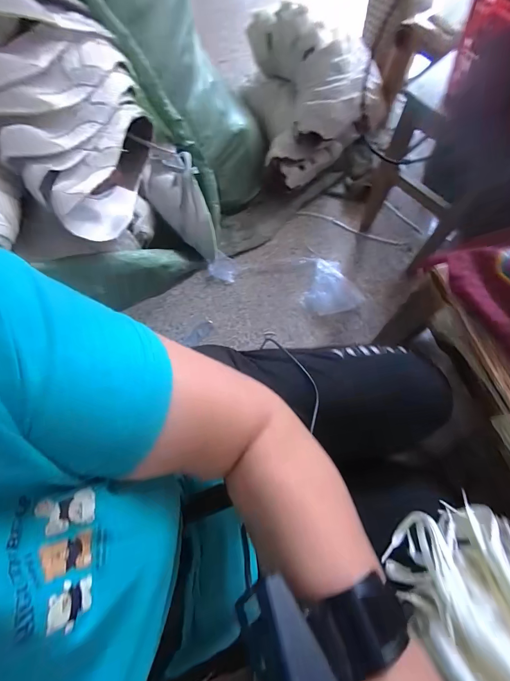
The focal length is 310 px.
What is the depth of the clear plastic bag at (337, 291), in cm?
89.1
